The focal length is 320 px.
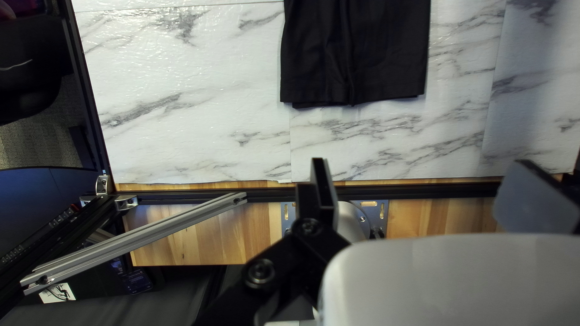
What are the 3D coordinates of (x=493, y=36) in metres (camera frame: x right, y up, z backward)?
(0.305, 0.184, -0.456)

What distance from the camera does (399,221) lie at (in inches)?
22.30

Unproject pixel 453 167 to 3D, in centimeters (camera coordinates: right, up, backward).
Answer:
(28.5, -0.4, -52.4)

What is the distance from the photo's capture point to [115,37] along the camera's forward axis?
473mm

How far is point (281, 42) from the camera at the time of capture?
466 mm

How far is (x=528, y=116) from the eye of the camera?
49.3 centimetres

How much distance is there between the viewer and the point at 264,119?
50.7 centimetres

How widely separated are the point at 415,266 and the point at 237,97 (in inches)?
17.86

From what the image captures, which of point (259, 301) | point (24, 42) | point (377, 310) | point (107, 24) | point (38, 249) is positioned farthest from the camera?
point (24, 42)

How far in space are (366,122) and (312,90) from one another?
10.2cm

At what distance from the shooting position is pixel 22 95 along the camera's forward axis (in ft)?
3.123

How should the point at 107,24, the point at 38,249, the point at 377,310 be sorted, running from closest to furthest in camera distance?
the point at 377,310
the point at 38,249
the point at 107,24

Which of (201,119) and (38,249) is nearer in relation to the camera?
(38,249)

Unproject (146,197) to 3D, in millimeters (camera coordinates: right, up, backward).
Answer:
(-234, -57, -552)

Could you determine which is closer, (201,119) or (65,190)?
(201,119)

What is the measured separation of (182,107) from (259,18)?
0.587 feet

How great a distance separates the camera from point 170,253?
60.4 centimetres

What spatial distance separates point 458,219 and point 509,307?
1.877 ft

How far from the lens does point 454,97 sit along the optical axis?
48.6 centimetres

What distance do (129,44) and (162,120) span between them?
0.392 ft

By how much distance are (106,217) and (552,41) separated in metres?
0.714

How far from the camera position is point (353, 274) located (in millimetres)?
71
